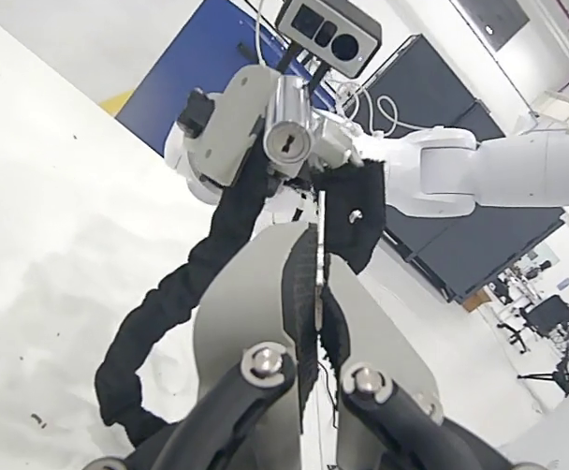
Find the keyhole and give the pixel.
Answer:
(287,142)

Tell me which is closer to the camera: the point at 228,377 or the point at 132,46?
the point at 228,377

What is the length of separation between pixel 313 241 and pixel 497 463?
76 mm

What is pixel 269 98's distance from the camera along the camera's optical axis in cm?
21.0

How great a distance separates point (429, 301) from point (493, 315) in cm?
205.1

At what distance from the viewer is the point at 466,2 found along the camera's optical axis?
5.905 meters

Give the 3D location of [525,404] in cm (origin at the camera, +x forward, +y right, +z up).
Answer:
(416.3, 239.8, -168.7)

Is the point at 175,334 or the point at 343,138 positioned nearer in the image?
the point at 343,138

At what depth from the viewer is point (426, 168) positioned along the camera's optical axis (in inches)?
22.53

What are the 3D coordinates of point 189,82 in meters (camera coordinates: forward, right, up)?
(1.168, -0.239, 0.383)

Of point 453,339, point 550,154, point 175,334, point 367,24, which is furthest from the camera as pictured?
point 453,339

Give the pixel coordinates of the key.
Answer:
[321,225]

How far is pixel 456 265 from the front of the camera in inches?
184.59

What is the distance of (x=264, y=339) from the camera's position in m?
0.102

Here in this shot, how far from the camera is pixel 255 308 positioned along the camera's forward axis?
10.6 centimetres

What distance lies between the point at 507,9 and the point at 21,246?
7.077m

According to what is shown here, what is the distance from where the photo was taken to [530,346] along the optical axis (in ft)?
18.130

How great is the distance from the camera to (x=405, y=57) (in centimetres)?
371.9

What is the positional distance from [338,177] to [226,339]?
4.85 inches
